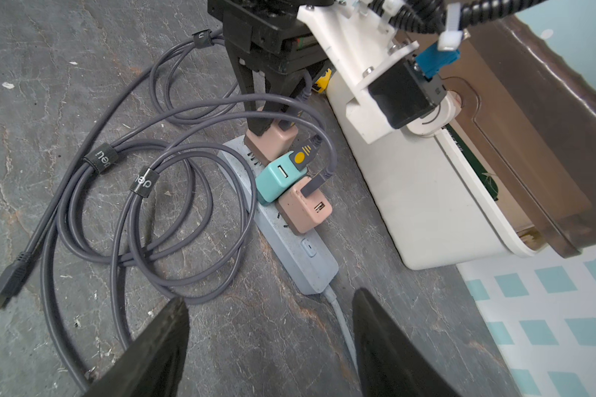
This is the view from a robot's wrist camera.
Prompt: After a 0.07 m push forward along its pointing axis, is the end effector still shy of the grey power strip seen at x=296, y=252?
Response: Yes.

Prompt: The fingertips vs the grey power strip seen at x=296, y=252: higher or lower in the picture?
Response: Lower.

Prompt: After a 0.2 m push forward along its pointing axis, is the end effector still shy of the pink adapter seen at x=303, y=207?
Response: No.

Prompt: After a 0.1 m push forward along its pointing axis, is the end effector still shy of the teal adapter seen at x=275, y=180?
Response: Yes.

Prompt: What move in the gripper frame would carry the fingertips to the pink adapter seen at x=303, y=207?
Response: 3.3 cm to the right, 3.8 cm down, 12.7 cm forward.

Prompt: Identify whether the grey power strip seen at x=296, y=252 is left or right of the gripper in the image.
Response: Right.

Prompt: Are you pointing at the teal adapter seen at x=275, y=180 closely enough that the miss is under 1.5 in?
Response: Yes.

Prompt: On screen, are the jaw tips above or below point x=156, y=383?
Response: Above.

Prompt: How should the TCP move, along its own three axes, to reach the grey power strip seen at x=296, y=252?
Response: 2.9 cm to the right, 9.0 cm down, 13.0 cm forward.

